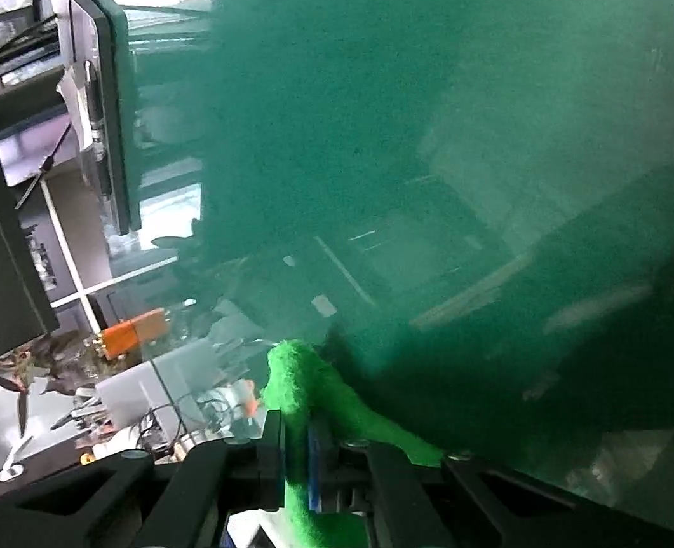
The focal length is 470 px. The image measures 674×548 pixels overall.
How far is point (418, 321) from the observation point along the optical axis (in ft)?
0.44

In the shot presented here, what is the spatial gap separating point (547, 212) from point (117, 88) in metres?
0.34

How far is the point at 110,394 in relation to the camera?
1.978ft

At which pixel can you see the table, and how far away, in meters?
(488, 134), 0.094 meters

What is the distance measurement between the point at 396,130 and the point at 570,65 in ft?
0.17

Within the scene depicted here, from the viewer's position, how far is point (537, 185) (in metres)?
0.09

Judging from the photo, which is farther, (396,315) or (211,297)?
(211,297)

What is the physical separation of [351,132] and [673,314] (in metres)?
0.09

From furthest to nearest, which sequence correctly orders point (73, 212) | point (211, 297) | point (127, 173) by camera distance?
point (73, 212) → point (127, 173) → point (211, 297)

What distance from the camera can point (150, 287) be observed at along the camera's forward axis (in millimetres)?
447

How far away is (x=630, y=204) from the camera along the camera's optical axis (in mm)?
73

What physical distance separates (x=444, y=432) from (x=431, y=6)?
0.385ft

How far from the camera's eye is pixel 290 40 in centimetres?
13.5

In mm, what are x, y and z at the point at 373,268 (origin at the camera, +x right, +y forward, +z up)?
(11, 143, 2)

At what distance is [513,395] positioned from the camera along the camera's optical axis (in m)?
0.11

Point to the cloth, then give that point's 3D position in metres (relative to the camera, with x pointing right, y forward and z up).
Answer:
(304, 388), at (-0.010, 0.143, -0.035)

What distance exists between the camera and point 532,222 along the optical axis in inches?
3.64

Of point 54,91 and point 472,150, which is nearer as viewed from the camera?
point 472,150

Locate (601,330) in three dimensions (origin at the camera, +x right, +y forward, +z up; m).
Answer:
(0.054, 0.085, -0.010)
